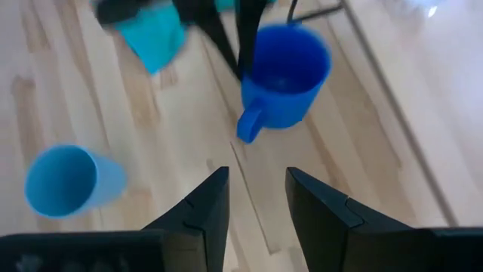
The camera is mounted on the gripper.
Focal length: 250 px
Is the light blue cup at x=64, y=181 leftward or rightward of the gripper?
(A) left (B) right
A
How much lateral travel brings the tool tip in line with the mug at x=286, y=69?
(A) 1.6 inches to the left (B) 1.6 inches to the right
B
gripper pushed 20 inches where it points... still short of the light blue cup at x=64, y=181?
(A) No (B) Yes
A
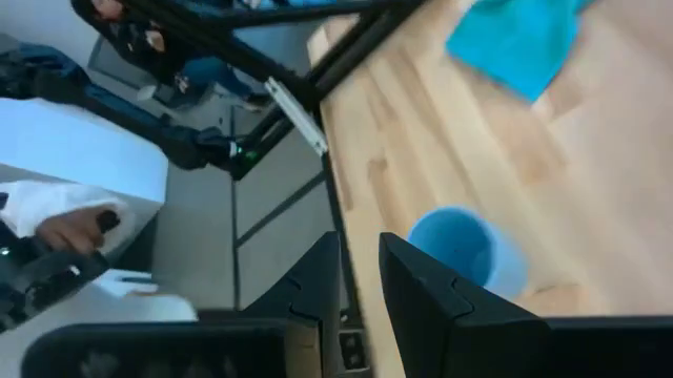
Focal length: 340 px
Is the blue cup at x=462, y=247 leftward or rightward of the gripper?
(A) left (B) right
B
gripper pushed 12 inches where it points... still short of the blue cup at x=462, y=247?
(A) Yes (B) No
B
